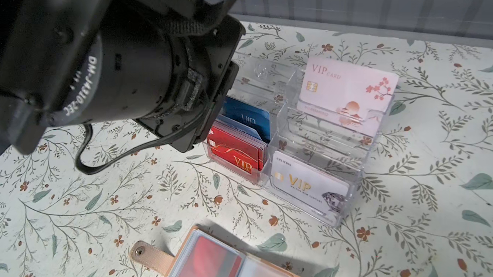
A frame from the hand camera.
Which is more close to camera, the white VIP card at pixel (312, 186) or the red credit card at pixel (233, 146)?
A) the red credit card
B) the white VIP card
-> B) the white VIP card
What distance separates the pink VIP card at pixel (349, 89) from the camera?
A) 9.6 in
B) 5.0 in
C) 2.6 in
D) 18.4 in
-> A) 9.6 in
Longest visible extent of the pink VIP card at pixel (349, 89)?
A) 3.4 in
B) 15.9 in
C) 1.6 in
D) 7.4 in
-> A) 3.4 in
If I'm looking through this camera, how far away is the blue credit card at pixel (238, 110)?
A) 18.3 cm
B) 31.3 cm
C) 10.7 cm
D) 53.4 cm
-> B) 31.3 cm
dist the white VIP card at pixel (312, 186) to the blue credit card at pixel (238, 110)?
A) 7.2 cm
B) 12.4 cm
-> B) 12.4 cm
